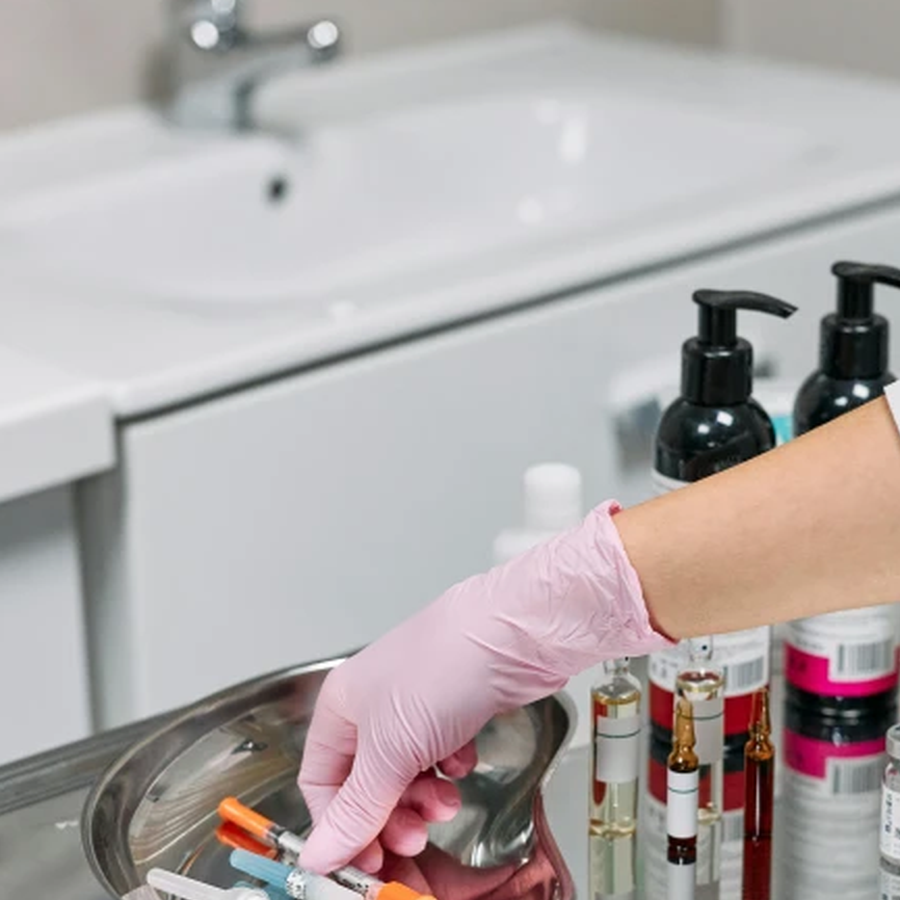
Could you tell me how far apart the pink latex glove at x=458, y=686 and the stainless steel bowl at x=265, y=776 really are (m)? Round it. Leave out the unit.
0.1
